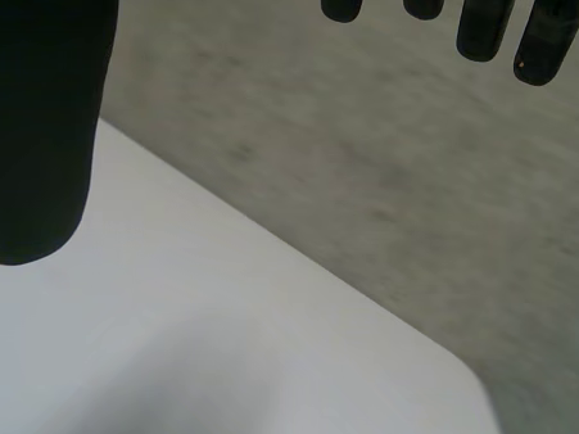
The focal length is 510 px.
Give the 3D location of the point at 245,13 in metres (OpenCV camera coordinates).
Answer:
(-0.055, -0.263, 0.646)

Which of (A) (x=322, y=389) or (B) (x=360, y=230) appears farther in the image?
(B) (x=360, y=230)

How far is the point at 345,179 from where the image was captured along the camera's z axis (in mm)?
678

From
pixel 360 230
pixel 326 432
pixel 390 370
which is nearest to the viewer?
pixel 326 432

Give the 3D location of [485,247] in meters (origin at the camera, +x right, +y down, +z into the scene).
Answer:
(0.266, 0.041, 0.670)

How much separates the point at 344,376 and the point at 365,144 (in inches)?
11.98

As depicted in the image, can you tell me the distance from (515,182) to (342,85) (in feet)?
0.855

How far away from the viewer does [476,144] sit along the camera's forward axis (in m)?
0.639

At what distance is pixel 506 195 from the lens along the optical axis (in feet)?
2.128

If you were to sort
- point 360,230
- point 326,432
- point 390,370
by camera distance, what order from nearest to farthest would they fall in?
point 326,432
point 390,370
point 360,230

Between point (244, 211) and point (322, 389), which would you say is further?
point (244, 211)

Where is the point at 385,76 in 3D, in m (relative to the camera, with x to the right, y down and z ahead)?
(0.124, -0.181, 0.637)

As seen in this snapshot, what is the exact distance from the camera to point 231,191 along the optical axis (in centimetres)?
70.8

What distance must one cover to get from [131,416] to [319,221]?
1.379ft

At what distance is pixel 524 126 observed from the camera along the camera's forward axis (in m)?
0.624

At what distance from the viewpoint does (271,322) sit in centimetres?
50.1

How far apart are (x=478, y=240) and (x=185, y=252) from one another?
38.8 centimetres

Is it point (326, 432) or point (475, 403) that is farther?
point (475, 403)

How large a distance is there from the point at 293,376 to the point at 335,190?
0.299 m

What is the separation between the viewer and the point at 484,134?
0.634 meters

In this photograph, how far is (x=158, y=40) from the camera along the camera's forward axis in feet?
2.210

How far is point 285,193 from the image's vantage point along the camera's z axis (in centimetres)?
69.6

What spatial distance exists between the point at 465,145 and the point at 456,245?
5.37 inches
